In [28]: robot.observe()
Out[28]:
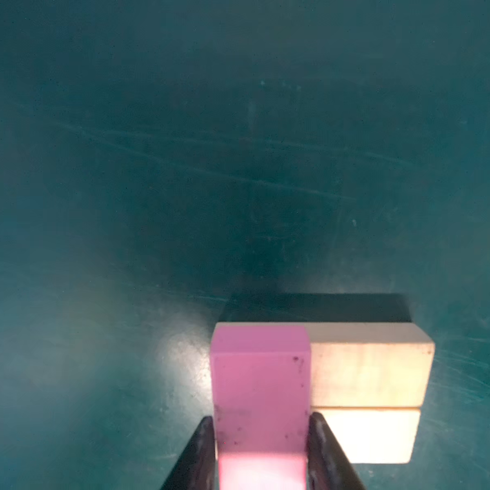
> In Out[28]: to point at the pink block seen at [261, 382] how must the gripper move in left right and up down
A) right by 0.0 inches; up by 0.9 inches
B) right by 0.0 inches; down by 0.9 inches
A)
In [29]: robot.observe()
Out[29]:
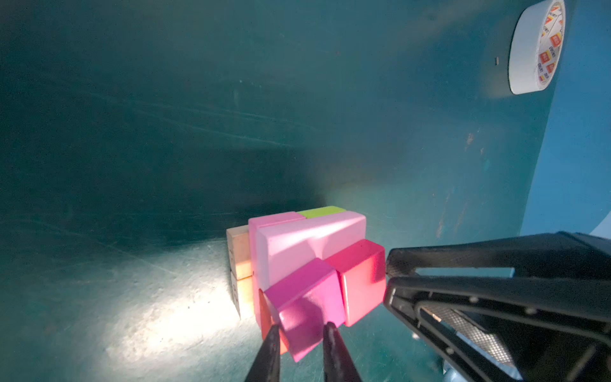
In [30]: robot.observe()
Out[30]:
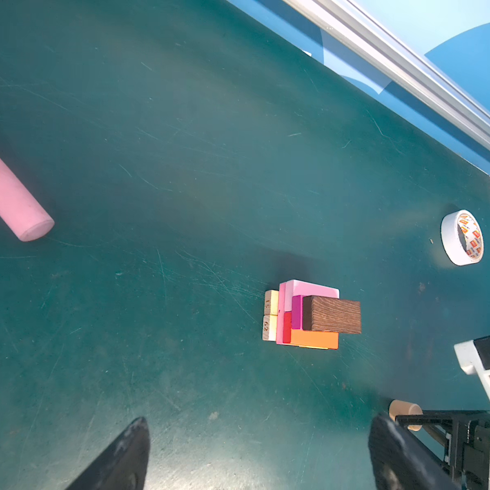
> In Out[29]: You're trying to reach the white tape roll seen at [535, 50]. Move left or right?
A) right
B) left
A)
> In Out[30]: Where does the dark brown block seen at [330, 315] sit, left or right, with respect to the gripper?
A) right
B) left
A)
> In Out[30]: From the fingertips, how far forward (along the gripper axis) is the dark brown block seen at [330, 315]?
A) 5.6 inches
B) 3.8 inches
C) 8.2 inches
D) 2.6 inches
A)
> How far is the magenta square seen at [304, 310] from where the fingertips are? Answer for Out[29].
0.4 inches
